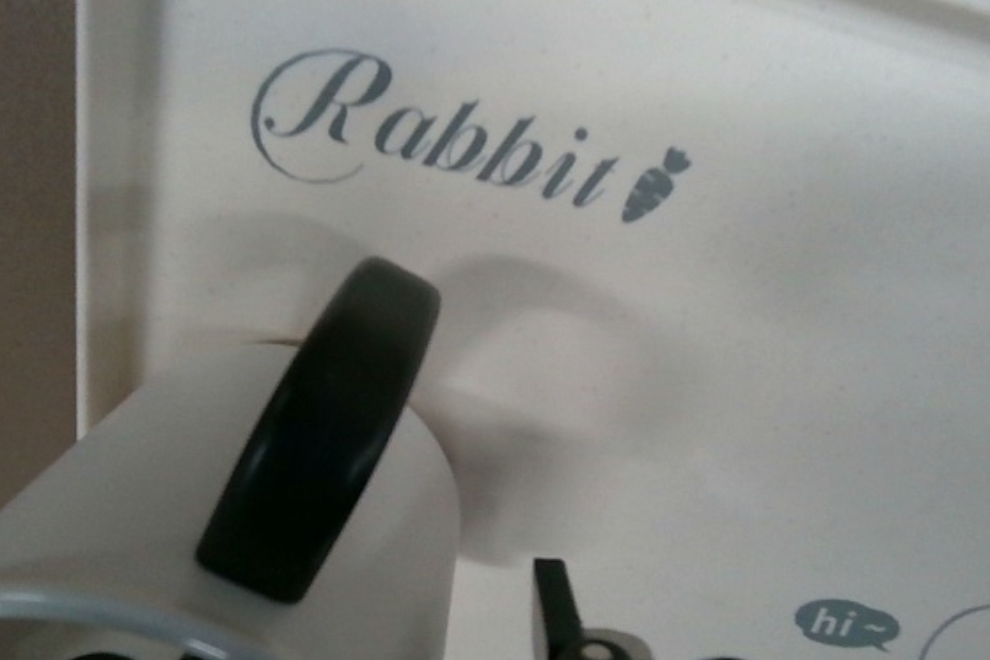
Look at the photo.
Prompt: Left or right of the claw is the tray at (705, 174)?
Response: Right

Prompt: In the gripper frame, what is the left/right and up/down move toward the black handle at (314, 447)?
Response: Left 0.9cm / up 5.8cm

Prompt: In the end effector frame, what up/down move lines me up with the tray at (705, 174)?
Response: Up 10.0cm

